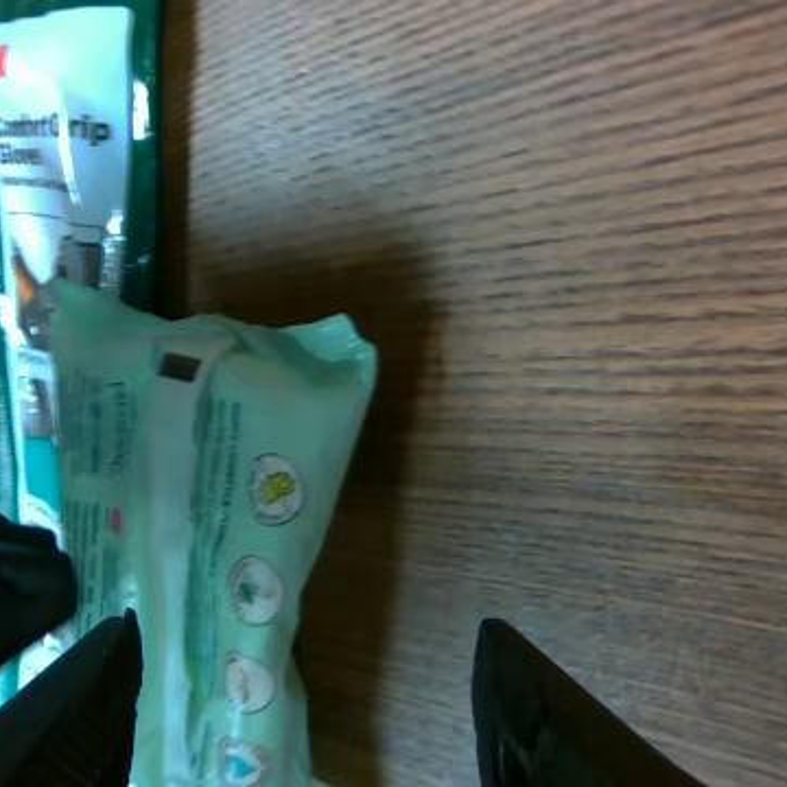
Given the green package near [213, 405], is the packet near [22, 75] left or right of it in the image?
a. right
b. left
b. left
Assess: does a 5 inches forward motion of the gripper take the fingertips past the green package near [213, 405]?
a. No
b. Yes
b. Yes
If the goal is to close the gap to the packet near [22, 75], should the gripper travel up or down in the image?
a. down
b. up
b. up
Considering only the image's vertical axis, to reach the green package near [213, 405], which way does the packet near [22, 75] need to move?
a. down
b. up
a. down
